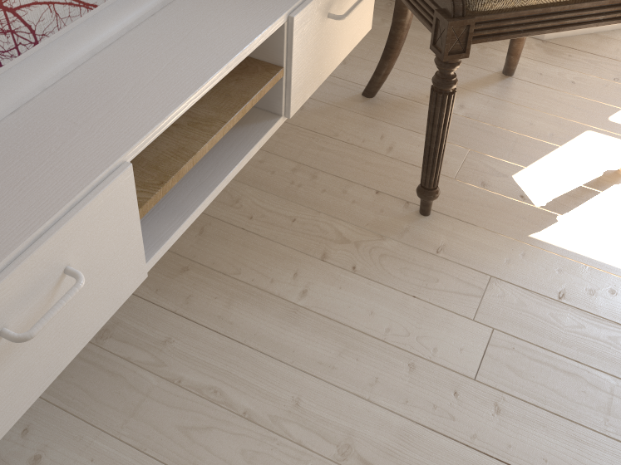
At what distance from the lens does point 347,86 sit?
1731 millimetres

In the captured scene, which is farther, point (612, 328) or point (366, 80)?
point (366, 80)

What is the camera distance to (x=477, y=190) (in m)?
1.49

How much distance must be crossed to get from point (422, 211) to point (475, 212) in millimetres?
108

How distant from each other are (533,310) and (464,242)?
0.18 meters

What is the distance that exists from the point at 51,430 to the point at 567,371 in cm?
78

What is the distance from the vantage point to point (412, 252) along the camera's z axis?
1355mm

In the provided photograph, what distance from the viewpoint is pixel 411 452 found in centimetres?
108

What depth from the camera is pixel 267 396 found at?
113cm

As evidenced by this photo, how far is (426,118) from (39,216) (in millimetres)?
1082

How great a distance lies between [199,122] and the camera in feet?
3.39

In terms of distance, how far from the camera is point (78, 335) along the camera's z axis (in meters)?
0.86

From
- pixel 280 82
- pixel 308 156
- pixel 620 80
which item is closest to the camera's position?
pixel 280 82

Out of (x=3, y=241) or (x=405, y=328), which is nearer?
(x=3, y=241)

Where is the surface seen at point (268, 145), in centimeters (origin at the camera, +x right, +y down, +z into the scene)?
(-9, -19, 156)

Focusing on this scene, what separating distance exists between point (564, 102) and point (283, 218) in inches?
31.0

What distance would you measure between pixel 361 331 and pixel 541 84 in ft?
2.97

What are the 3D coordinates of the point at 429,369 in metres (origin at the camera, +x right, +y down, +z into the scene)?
(0.19, 0.21, 1.18)

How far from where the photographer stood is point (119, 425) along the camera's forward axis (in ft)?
3.56

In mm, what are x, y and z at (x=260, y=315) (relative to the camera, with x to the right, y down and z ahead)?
(-83, 136, 1237)

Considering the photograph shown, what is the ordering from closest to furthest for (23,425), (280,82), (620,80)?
(23,425) < (280,82) < (620,80)

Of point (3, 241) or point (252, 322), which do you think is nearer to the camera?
point (3, 241)

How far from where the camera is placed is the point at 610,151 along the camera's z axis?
1.60 metres
